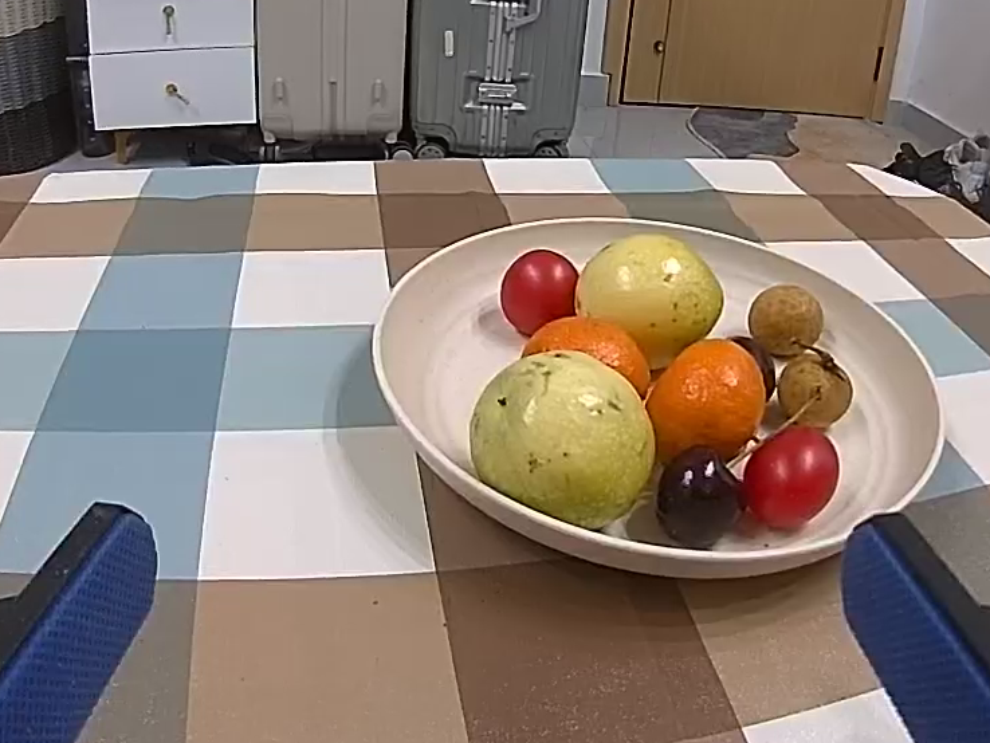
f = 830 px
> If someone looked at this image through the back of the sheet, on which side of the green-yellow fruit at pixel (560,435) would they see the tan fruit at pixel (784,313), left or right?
Left.
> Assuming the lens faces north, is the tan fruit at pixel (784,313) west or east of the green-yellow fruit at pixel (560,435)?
East.
